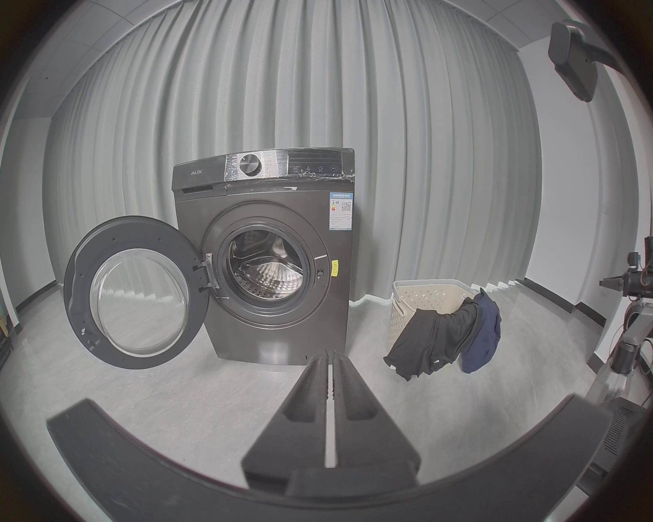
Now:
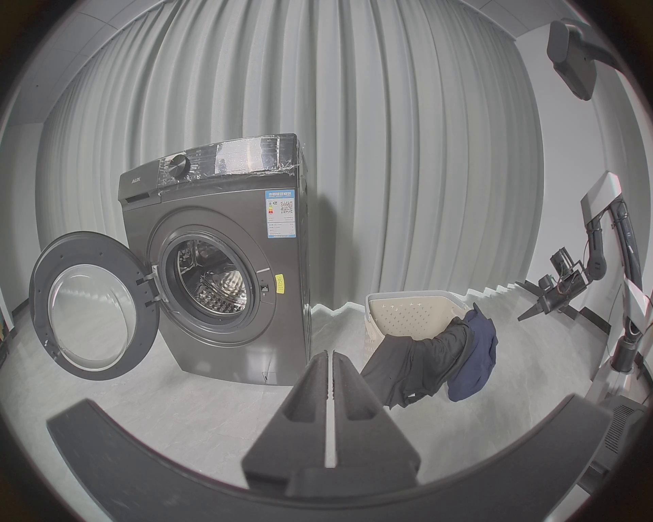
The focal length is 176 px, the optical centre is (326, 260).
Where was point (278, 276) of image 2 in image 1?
[333, 262]
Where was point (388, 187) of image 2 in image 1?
[404, 190]
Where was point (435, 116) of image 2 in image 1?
[445, 128]
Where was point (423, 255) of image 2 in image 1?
[433, 252]
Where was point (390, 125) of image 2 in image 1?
[407, 136]
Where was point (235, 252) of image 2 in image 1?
[297, 240]
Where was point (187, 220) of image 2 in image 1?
[253, 212]
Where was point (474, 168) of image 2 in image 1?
[478, 174]
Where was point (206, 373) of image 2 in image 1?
[245, 358]
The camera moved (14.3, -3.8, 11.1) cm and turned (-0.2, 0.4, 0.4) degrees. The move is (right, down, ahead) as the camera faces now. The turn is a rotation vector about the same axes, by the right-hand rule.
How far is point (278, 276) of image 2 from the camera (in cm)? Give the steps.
In image 1: (333, 262)
Lens distortion: small
With the camera's turn undone = (333, 262) rotated by (0.2, -0.4, -0.4) degrees = (332, 261)
Disparity in x = 332 - 278 = 54 px
Pixels from centre = 332 - 326 = 6 px
Depth = (focal length × move right - pixels from centre × move ahead) / disparity = (176 × 14.3 - 6 × 11.1) / 54 = (2516.8 - 66.6) / 54 = 2450.2 / 54 = 45.4 cm
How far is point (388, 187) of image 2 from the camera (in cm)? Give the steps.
In image 1: (404, 190)
Lens distortion: too large to triangulate
Estimated depth ≈ 91.0 cm
